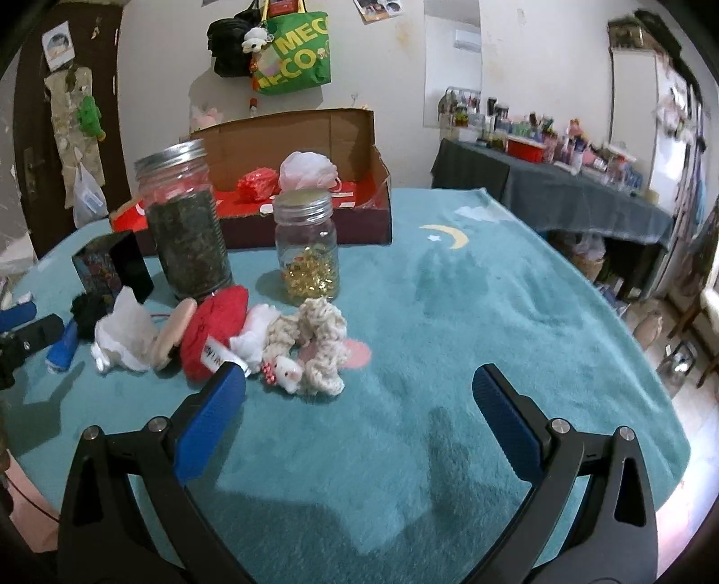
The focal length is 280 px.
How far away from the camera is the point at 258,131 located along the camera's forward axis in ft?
1.382

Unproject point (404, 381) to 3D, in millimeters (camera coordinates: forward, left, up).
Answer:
(145, -26, -52)

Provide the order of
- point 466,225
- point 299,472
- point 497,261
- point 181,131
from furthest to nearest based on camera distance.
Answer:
point 181,131
point 466,225
point 497,261
point 299,472

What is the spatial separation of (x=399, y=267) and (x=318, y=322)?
125 mm

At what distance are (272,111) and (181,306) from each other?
1.297 meters

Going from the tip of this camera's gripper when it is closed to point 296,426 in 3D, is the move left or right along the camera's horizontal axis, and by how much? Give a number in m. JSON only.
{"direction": "left", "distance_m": 0.031}

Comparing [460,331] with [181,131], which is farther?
[181,131]

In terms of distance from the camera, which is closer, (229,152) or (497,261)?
(497,261)

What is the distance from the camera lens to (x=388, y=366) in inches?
6.06

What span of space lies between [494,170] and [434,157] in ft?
2.016

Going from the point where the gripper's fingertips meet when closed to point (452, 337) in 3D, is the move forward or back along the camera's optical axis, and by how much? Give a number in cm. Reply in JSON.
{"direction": "forward", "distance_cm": 4.2}

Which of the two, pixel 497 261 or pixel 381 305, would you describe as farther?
pixel 497 261

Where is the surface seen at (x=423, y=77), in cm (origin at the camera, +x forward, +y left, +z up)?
(100.1, -30.7, 97.6)

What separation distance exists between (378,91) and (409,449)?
1.357m

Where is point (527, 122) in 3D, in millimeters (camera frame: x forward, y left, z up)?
(1031, -868, 837)

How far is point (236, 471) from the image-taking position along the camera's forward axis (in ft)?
0.324

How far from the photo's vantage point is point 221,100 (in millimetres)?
1025

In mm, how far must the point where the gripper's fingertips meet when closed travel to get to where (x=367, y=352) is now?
35

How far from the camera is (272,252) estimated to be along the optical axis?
0.888 ft

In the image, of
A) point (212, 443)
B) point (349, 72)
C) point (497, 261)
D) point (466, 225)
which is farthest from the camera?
point (349, 72)

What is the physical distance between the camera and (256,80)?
862 mm

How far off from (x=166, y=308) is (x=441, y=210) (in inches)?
14.17

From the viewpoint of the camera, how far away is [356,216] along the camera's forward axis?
0.256 metres

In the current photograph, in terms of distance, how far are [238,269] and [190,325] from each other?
0.393ft

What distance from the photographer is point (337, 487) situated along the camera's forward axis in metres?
0.097

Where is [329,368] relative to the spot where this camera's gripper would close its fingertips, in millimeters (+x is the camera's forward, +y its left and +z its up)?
(-4, 14, -2)

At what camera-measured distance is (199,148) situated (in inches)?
5.81
